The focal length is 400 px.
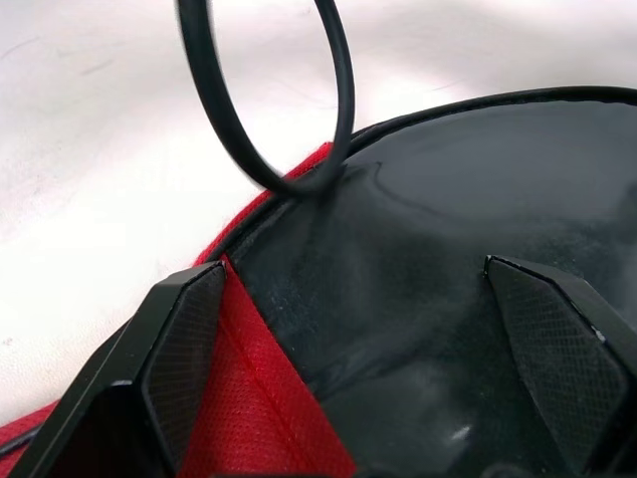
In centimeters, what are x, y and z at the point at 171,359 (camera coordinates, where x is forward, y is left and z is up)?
(6.6, 2.5, -2.0)

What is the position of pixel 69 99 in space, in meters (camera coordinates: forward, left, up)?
(0.163, 0.104, 0.058)

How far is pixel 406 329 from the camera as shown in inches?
3.82

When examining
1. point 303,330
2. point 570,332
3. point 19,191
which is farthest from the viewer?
point 19,191

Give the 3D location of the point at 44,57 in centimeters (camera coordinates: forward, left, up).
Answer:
(18.5, 13.0, 8.6)

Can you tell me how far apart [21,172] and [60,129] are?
0.024 meters

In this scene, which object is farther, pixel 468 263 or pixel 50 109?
pixel 50 109

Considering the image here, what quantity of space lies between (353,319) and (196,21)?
0.072 metres

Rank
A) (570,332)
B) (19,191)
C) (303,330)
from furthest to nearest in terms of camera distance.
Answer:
1. (19,191)
2. (303,330)
3. (570,332)

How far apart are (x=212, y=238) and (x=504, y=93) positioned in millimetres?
119

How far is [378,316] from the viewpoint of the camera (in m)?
0.099

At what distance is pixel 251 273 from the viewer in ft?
0.344

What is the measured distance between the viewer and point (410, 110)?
15.4 centimetres

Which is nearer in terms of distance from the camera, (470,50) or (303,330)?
(303,330)

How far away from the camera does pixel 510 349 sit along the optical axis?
9.4cm

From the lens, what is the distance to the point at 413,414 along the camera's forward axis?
0.086 m

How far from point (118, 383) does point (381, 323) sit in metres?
0.060

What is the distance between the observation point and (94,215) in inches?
4.95

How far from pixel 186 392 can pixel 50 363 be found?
4.7 cm

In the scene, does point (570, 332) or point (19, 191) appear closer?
point (570, 332)

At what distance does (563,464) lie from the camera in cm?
7.8

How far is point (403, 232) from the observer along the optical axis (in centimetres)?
11.1
